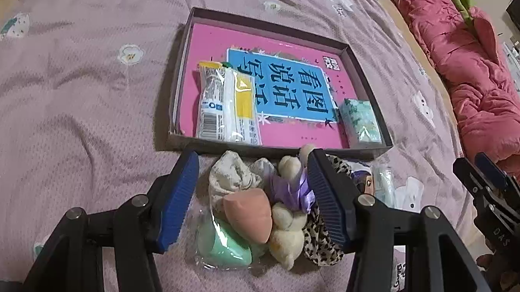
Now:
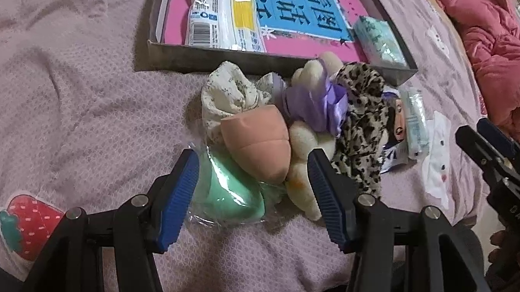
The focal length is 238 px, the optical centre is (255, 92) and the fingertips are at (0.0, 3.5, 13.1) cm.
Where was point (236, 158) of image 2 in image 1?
[233, 225]
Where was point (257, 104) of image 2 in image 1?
[250, 186]
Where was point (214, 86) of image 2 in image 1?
[219, 172]
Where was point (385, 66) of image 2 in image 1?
[361, 148]
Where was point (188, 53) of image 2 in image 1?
[200, 142]
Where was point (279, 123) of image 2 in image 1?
[265, 204]
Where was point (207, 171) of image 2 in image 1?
[212, 234]
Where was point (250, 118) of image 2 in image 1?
[244, 201]
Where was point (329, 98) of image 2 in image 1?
[302, 190]
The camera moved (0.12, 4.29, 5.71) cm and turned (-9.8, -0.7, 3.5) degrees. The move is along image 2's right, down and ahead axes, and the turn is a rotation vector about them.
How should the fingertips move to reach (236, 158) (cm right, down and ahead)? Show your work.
In image 1: (233, 225)
Lens distortion: too large to triangulate
Depth by eye ≈ 13.6 cm
Right of the camera = (x - centre x) · depth / focal length = (236 - 255) · 13.6 / 238 = -1.1 cm
Down from the camera = (y - centre y) · depth / focal length = (158 - 92) · 13.6 / 238 = 3.8 cm
Offset = (right, down, depth) - fingertips = (-1.1, 3.8, 13.6) - (0.0, 3.5, 13.1) = (-1.1, 0.3, 0.5) cm
Is that point where the fingertips would close? yes
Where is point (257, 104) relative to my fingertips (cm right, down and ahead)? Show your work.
In image 1: (250, 186)
Lens distortion: too large to triangulate
Depth by eye ≈ 17.5 cm
Right of the camera = (x - centre x) · depth / focal length = (257 - 255) · 17.5 / 238 = 0.1 cm
Down from the camera = (y - centre y) · depth / focal length = (104 - 92) · 17.5 / 238 = 0.9 cm
Offset = (right, down, depth) - fingertips = (0.1, 0.9, 17.5) - (0.0, 3.5, 13.1) = (0.1, -2.6, 4.4) cm
Is that point where the fingertips would close? no
